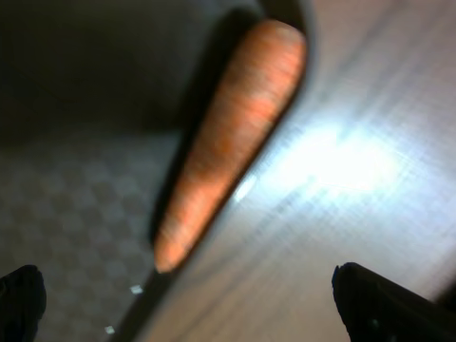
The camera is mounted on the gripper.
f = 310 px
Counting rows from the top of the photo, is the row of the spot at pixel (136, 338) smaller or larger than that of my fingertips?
The row number is larger for the spot at pixel (136, 338).
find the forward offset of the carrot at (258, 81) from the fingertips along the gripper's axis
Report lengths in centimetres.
6.0 centimetres ahead.
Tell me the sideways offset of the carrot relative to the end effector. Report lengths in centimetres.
Roughly 3.0 centimetres to the right.
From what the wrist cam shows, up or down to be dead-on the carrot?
Up, in its own frame.
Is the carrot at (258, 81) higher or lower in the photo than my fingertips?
In the photo, the carrot at (258, 81) appears higher than the fingertips.
